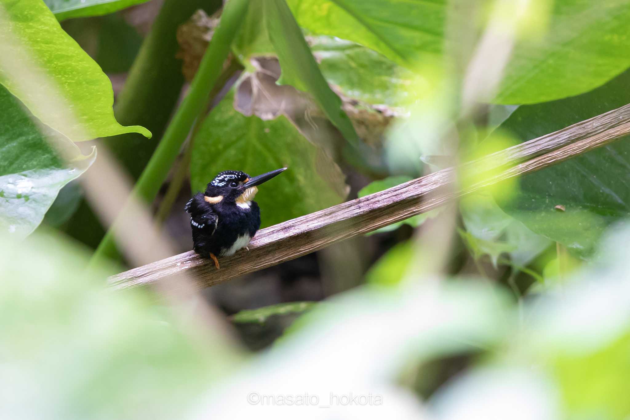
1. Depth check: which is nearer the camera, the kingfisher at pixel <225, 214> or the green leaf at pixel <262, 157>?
The kingfisher
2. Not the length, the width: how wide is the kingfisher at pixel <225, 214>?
Around 46 mm
